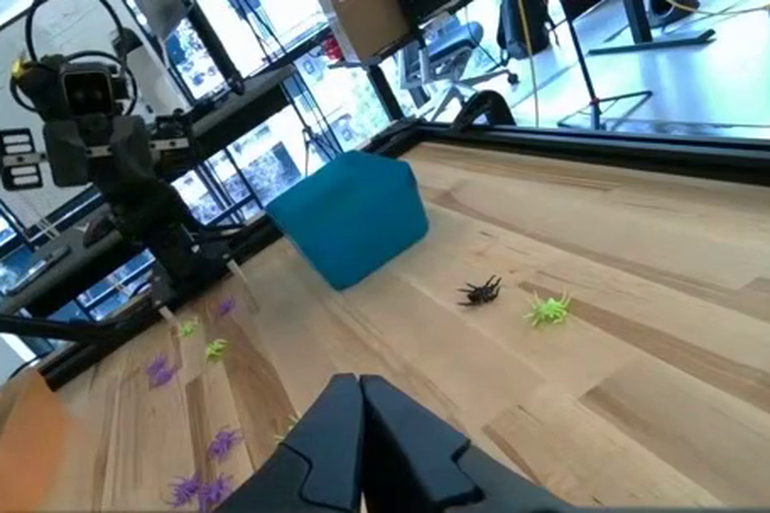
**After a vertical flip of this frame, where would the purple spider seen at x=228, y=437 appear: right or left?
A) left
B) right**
A

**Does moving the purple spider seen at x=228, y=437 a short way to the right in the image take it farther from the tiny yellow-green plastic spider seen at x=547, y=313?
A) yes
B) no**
B

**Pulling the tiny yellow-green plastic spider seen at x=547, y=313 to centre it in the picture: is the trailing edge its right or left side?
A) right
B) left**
A

